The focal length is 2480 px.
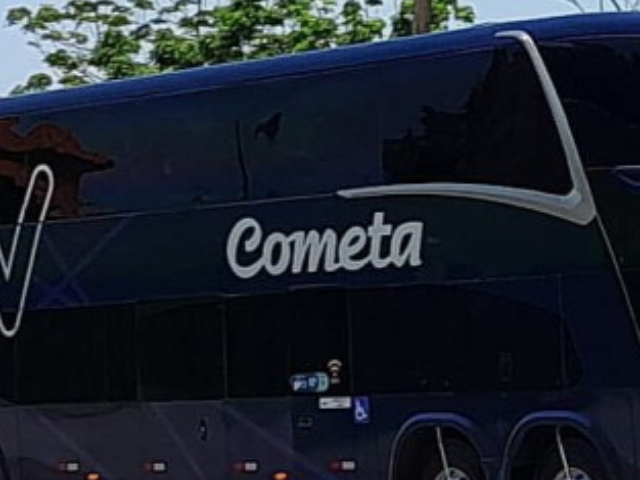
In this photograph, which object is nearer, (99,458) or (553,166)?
(553,166)

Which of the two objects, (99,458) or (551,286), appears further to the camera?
(99,458)

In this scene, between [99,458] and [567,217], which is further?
[99,458]

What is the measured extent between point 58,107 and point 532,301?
6.00 meters

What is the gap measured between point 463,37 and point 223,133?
2638 mm

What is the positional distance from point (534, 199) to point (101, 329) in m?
5.16

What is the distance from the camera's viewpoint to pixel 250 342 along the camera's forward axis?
20424 mm

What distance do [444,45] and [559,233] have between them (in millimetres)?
1894

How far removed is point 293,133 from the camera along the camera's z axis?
20.0 metres

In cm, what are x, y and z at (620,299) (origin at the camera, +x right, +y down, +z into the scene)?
(214, 42, 1761)

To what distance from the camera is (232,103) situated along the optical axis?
20635 millimetres

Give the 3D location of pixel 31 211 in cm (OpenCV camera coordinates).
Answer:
(-261, -26, 2260)

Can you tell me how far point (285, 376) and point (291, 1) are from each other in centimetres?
2715

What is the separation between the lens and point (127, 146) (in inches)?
847

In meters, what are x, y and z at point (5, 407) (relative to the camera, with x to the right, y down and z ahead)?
(-2.90, 1.54, 22.91)

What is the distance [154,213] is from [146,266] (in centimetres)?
46

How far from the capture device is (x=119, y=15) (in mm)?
49364

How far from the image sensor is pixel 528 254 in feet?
59.8

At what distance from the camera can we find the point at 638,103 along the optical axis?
17533mm

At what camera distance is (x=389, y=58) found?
19.4 m

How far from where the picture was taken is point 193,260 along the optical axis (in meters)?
20.9
